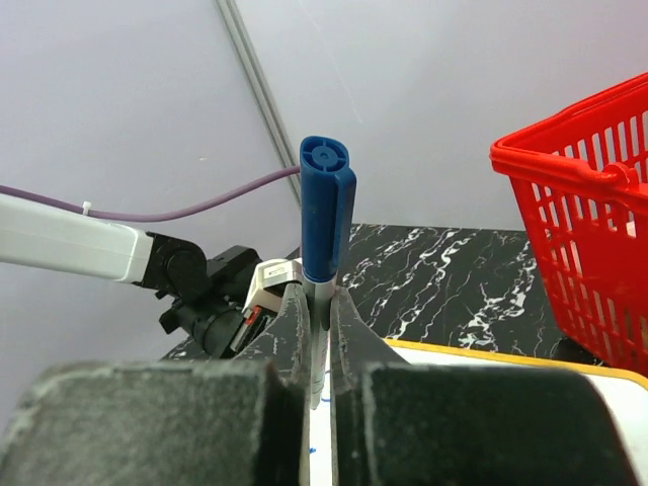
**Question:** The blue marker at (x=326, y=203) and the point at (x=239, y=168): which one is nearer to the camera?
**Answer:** The blue marker at (x=326, y=203)

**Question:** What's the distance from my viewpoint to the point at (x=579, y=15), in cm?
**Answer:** Roughly 47.7 cm

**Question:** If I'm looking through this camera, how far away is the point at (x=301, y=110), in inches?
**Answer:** Roughly 33.6 in

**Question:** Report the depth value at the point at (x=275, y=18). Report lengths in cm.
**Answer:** Roughly 76.0 cm

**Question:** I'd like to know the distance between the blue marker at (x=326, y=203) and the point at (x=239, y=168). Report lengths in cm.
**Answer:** Roughly 80.7 cm

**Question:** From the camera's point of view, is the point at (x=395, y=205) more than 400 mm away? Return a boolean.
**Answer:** True

